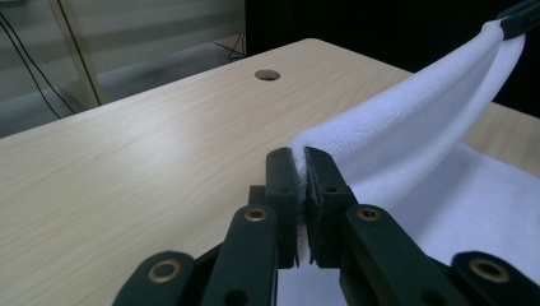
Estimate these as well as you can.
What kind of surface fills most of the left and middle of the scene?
A light wood-look tabletop
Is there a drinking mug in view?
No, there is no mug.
Say the depth of the spot at (55,216). Use a full sentence.
Along the camera's viewing axis, the spot at (55,216) is 0.272 m out.
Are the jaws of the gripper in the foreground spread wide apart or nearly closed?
The jaws are nearly closed.
For this image, is the towel at (409,128) less than 0.1 m away from the camera? Return a boolean.
false
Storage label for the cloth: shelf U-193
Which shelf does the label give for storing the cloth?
The label says the cloth goes on shelf U-193.
